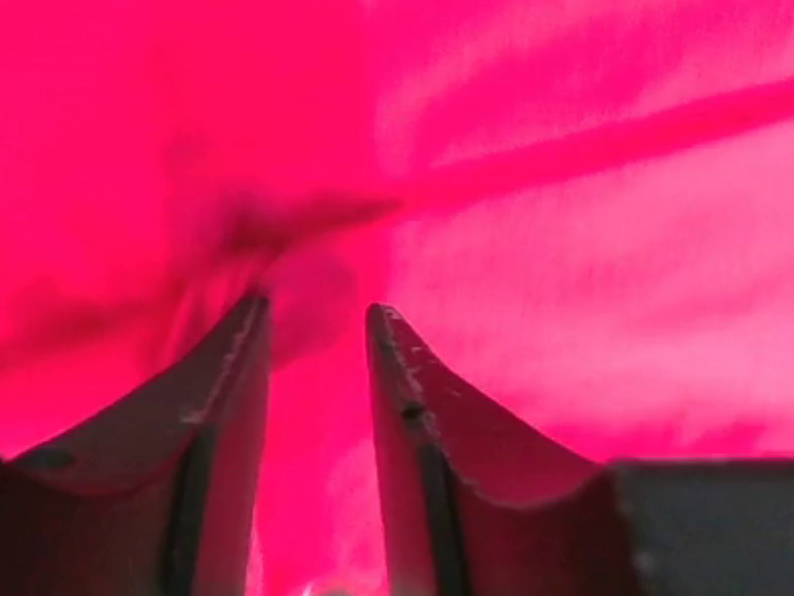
<question>Looking at this frame, should the TCP go left to align with the red cloth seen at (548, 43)? True or false?</question>
<answer>false</answer>
<question>how much further forward from the fingertips to the red cloth</question>
<answer>roughly 2.8 centimeters</answer>
